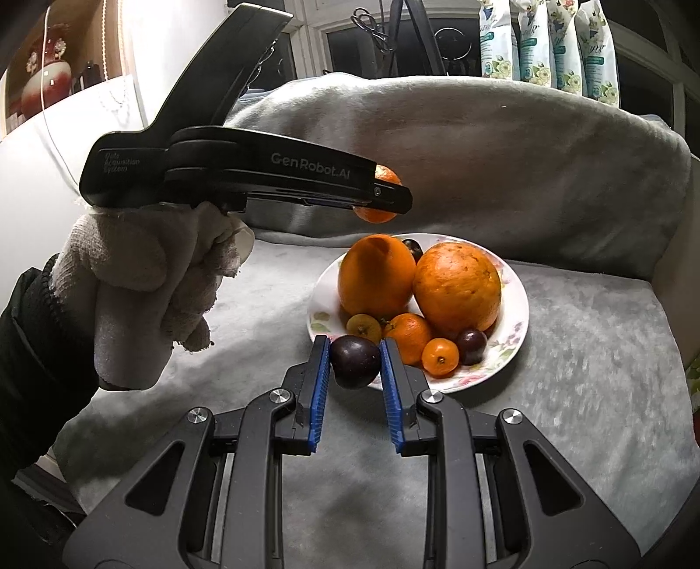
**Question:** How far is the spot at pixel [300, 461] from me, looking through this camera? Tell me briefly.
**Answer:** I'd say 0.140 m.

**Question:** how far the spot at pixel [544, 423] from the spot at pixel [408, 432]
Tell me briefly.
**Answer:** Somewhere around 0.139 m.

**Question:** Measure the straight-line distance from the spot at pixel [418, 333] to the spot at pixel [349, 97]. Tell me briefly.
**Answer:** About 0.232 m apart.

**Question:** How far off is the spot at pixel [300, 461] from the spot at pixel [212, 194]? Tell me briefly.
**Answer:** Straight line: 0.160 m.

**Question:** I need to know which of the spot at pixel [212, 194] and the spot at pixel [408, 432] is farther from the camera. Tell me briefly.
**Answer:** The more distant is the spot at pixel [212, 194].

